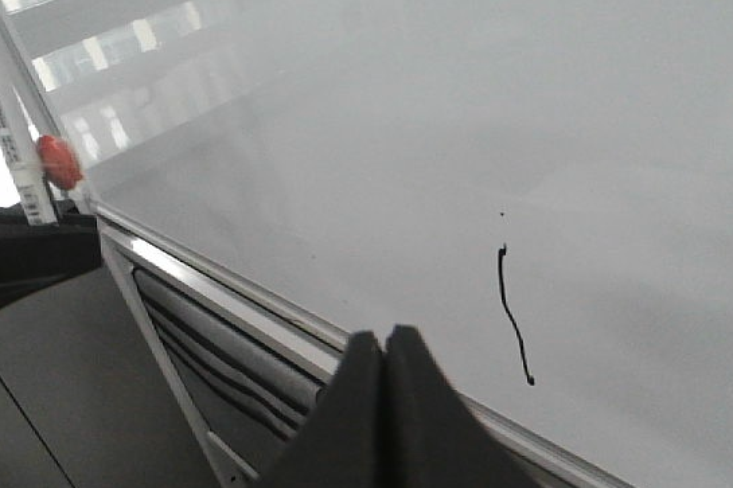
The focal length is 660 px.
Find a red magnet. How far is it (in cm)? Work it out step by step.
Pixel: (57, 156)
Opposite edges: (48, 136), (71, 188)
Apparent size = √((71 − 48)² + (188 − 136)²) = 57 px
True size ≈ 2.6 cm
Distance from the camera = focal length × true size ÷ apparent size = 660 × 2.6 ÷ 57 = 30.1 cm
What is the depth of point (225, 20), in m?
0.37
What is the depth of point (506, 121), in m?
0.26
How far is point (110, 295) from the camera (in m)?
0.93
